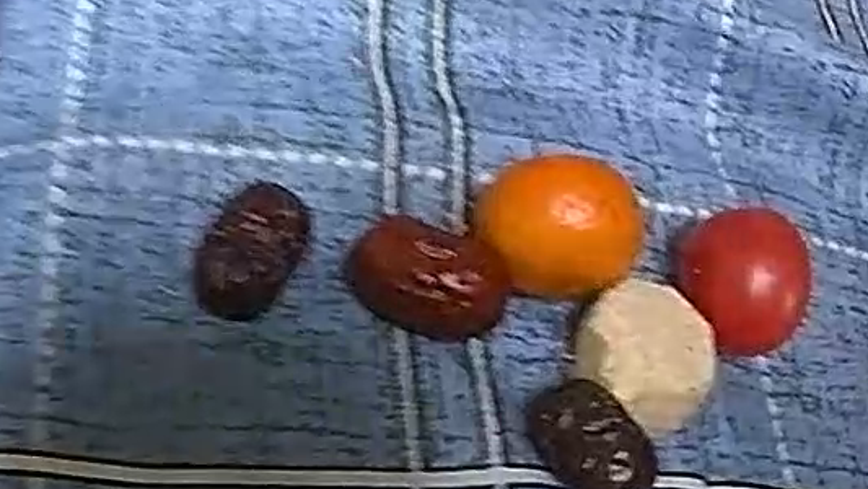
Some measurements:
To tow the red-brown date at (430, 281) over to the red tomato at (738, 266), which way should the robot drag it, left or right?
Answer: Right
To swap the places of the red-brown date and the red tomato at (738, 266), which way in the image must the red-brown date move, left or right?
Answer: Right
